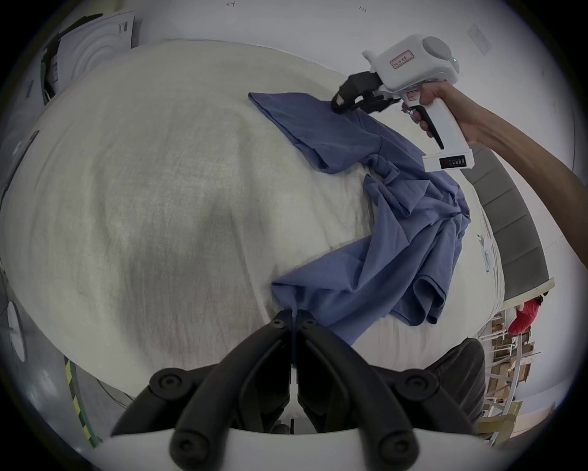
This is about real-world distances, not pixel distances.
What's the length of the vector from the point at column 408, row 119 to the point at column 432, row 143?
about 7 in
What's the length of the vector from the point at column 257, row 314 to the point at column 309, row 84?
about 17 in
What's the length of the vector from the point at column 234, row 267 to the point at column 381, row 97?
about 14 in
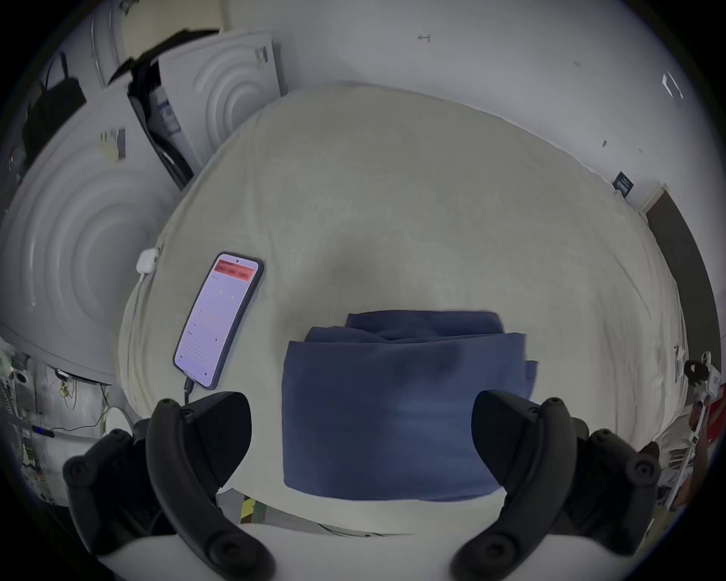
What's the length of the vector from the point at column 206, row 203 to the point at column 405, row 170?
about 13 in
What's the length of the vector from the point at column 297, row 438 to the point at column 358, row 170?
about 14 in
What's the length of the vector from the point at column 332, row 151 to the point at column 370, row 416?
about 15 in
